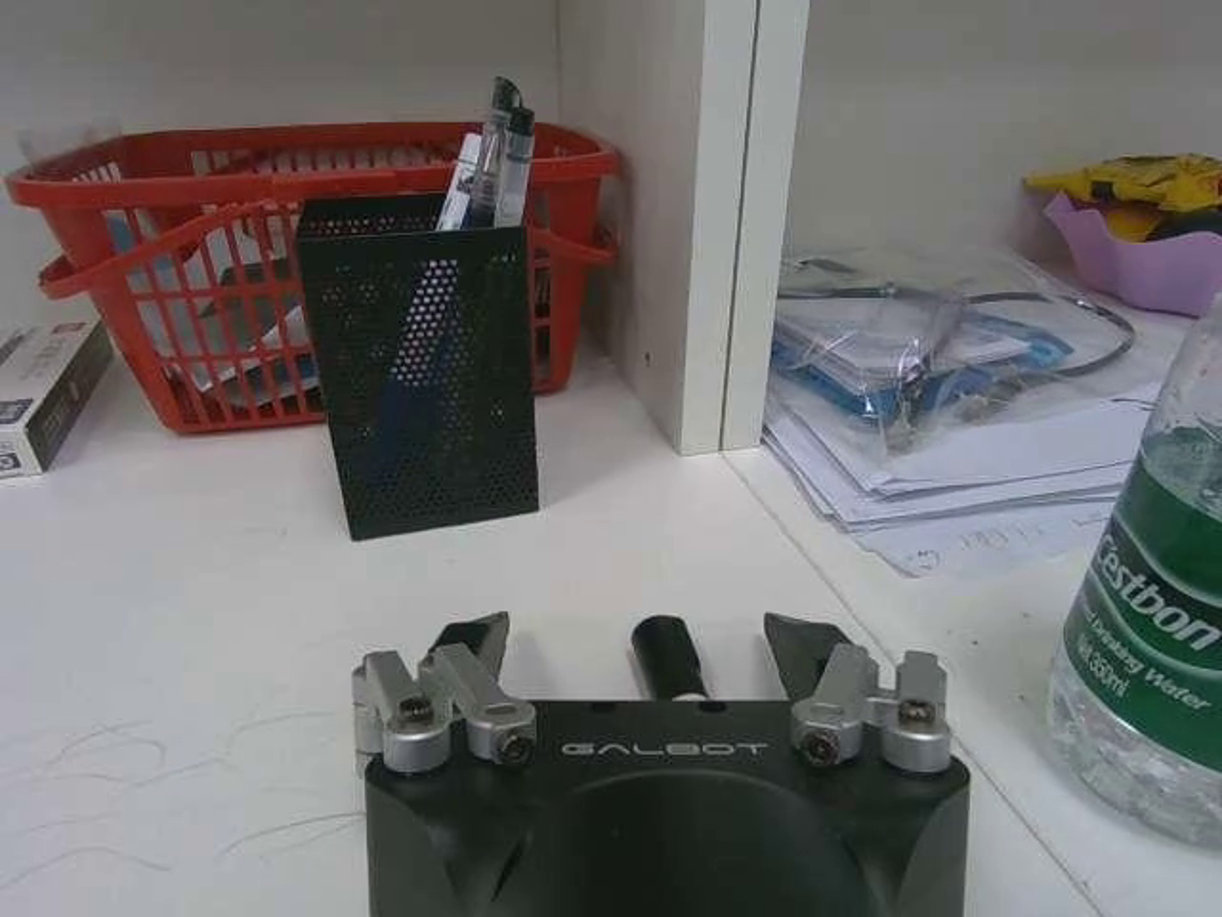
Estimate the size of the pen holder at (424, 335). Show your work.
Real size ≈ 12.6 cm
Edge pixels: (405, 198), (450, 523)
Size in pixels = √((450 - 405)² + (523 - 198)²) = 328 px
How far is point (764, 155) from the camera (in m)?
0.27
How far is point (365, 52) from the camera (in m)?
0.42
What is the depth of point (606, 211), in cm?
38.2
